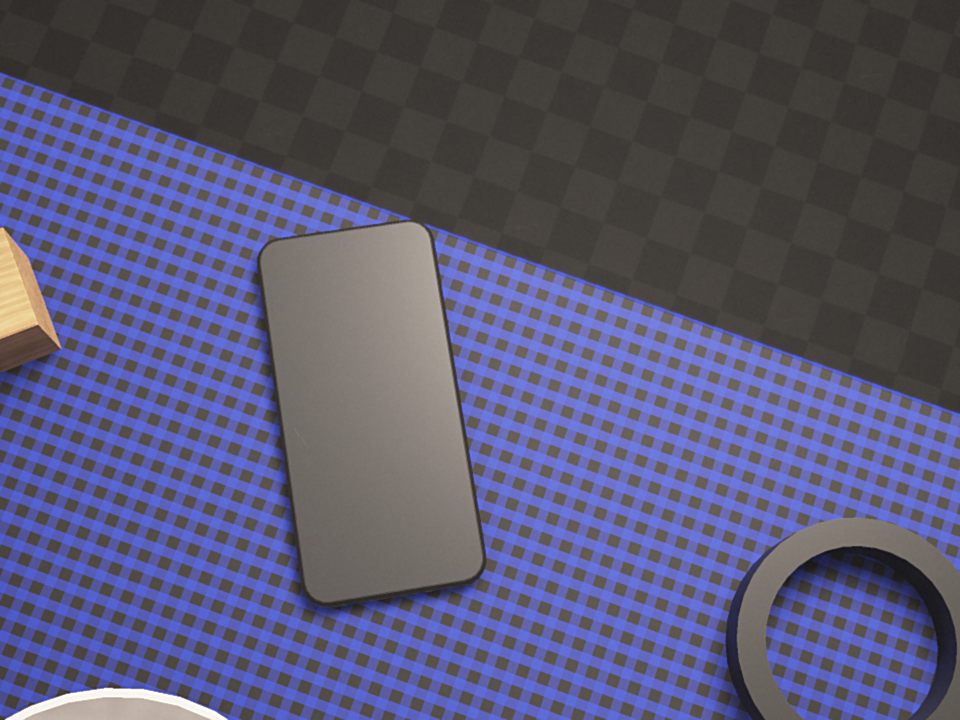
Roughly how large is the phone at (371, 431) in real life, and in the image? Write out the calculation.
True span ≈ 15.6 cm
Endpoints: (341, 229), (397, 596)
Span in the image = √((397 − 341)² + (596 − 229)²) = 371 px
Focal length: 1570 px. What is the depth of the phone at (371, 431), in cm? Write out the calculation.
Distance from the camera = focal length × true span ÷ span in the image = 1570 × 15.6 ÷ 371 = 66.0 cm
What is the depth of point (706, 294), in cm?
162.9
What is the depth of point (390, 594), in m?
0.632
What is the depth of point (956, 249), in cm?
165.0
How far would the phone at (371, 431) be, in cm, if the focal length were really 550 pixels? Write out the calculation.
Distance from the camera = focal length × true span ÷ span in the image = 550 × 15.6 ÷ 371 = 23.1 cm
